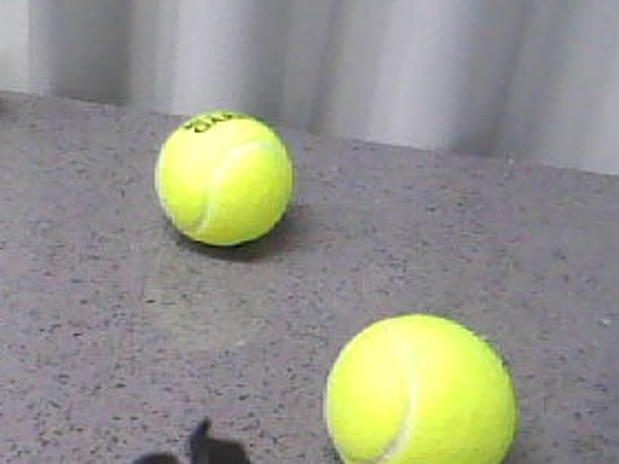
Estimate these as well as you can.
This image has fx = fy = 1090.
Relative to the camera, pixel column 233, row 224 sits at a depth of 521 millimetres.
The range from the camera to pixel column 32, row 416 is 417 millimetres.
The camera sees pixel column 494, row 445 at a depth of 390 millimetres.
By my estimate, pixel column 242, row 250 is 548 millimetres from the camera.
The distance from the camera to pixel column 200, row 78 is 675 millimetres.
